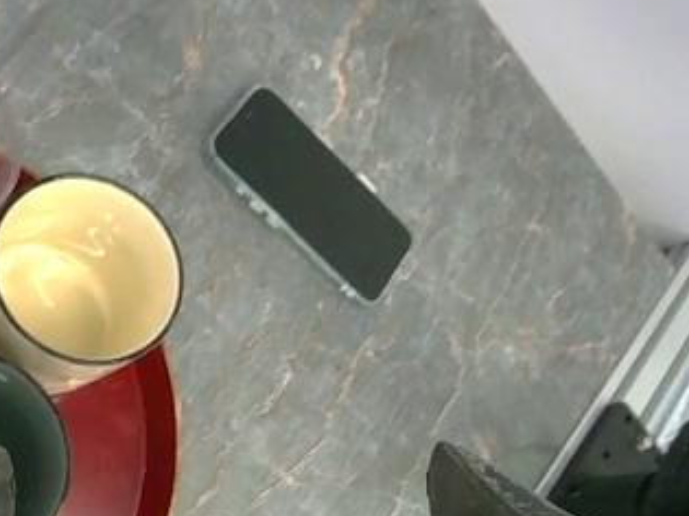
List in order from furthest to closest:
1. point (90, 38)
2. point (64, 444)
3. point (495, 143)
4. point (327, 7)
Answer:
point (495, 143) → point (327, 7) → point (90, 38) → point (64, 444)

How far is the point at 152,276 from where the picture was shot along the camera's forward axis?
40.0 centimetres

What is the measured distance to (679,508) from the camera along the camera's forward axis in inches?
19.86

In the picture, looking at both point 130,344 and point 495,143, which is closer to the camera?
point 130,344

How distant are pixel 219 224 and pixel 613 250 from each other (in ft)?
1.180

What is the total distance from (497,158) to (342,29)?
155 mm

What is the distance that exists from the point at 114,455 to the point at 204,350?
8.5 centimetres

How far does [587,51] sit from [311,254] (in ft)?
1.140

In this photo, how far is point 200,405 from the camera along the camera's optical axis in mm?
474

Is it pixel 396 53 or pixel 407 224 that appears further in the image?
pixel 396 53

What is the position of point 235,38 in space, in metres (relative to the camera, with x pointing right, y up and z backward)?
(-0.073, 0.143, -0.575)

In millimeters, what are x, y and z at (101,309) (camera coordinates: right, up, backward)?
(-126, -26, -435)

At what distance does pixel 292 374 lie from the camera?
1.693 feet

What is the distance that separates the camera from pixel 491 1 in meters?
0.780

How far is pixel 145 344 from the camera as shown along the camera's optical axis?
37.1 centimetres

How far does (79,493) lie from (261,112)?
0.266 m

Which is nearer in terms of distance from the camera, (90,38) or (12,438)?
(12,438)

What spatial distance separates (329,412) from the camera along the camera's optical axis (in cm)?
52.2

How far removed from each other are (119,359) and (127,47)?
0.787ft

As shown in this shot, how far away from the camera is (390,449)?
540mm

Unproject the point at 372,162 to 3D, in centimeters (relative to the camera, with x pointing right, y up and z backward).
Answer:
(1.8, 6.4, -60.9)

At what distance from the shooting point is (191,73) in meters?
0.545

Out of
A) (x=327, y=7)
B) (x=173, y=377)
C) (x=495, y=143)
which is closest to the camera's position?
(x=173, y=377)
